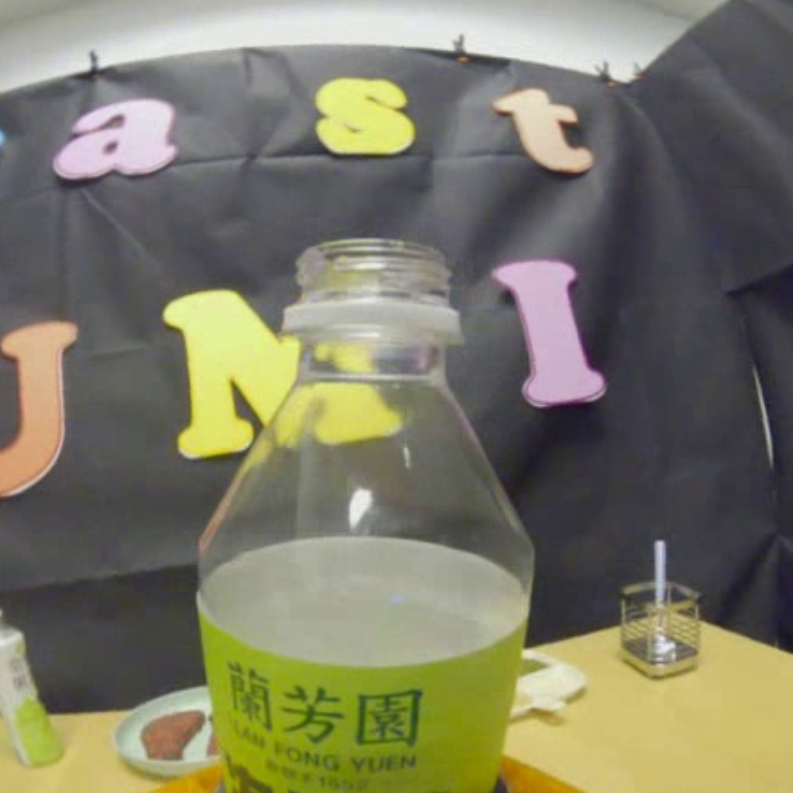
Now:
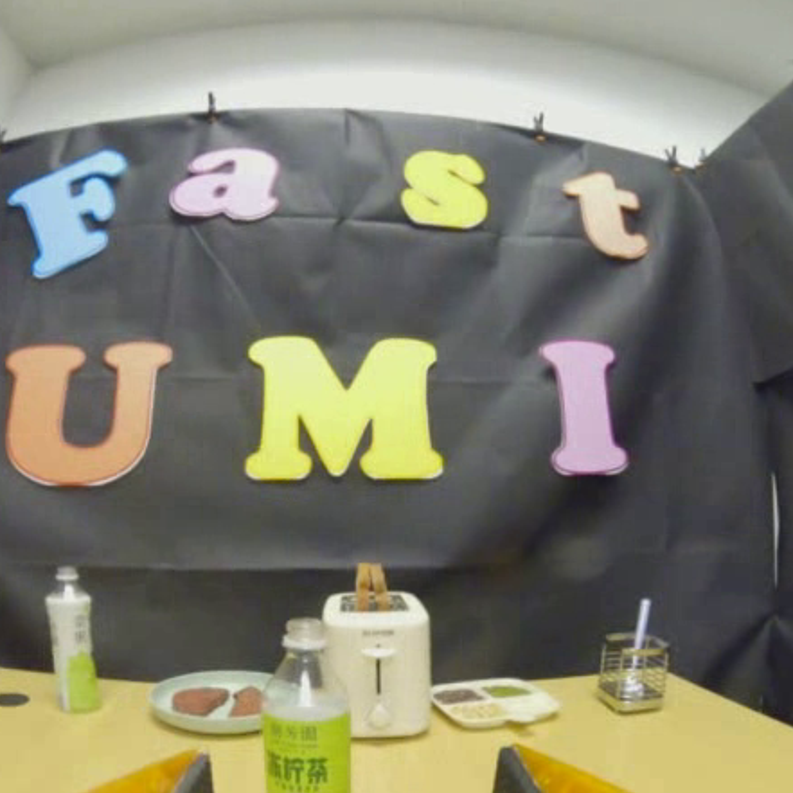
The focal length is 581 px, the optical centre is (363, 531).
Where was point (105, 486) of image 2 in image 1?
[25, 492]
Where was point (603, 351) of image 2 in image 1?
[562, 269]
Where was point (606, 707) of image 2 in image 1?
[636, 672]
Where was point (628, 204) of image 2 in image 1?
[566, 118]
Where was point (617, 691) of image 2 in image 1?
[646, 653]
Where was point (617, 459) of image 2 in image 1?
[594, 384]
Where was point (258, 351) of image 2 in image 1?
[174, 313]
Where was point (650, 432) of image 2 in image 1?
[623, 352]
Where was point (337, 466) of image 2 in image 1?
[281, 430]
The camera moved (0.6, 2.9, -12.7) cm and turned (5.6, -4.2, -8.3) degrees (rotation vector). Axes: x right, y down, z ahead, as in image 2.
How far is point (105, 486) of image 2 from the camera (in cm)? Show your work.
Match in image 1: (25, 492)
Lens distortion: too large to triangulate
Depth ≈ 89.8 cm
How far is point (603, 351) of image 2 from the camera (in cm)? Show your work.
Match in image 1: (562, 269)
Lens distortion: too large to triangulate
Depth ≈ 101.0 cm
